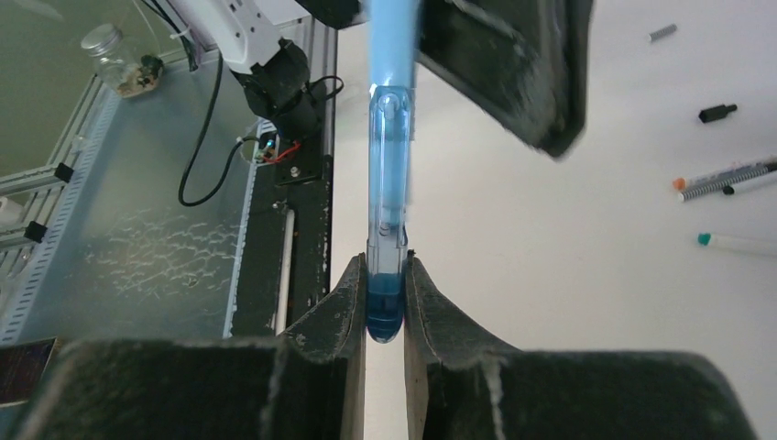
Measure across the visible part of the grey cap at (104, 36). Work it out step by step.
True size ≈ 6.6 cm
Edges: (87, 51), (116, 27)
Size in the image = √((116 − 87)² + (51 − 27)²) = 38 px
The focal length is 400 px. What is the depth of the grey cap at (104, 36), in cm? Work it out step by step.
Distance = focal length × true size / size in the image = 400 × 6.6 / 38 = 69.5 cm
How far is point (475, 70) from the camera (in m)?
0.133
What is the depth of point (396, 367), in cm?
40.0
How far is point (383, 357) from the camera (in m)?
0.408
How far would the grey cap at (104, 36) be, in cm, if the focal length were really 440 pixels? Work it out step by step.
Distance = focal length × true size / size in the image = 440 × 6.6 / 38 = 76.4 cm
